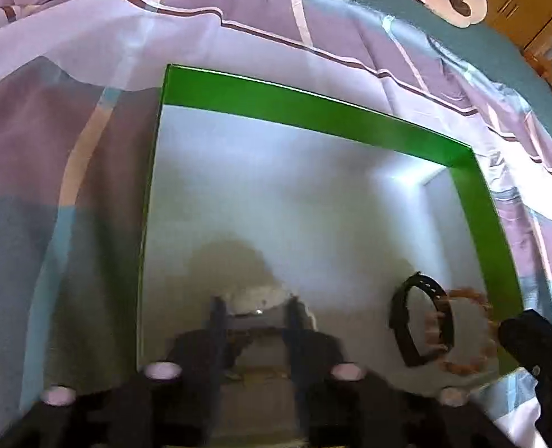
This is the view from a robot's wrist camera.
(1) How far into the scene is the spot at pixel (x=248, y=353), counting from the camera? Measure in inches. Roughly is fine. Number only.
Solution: 7
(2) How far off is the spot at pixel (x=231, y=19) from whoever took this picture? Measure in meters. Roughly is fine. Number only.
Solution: 0.35
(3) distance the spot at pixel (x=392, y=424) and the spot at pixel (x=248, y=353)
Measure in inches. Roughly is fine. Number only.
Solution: 5
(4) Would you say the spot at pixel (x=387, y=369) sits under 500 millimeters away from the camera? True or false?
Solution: true
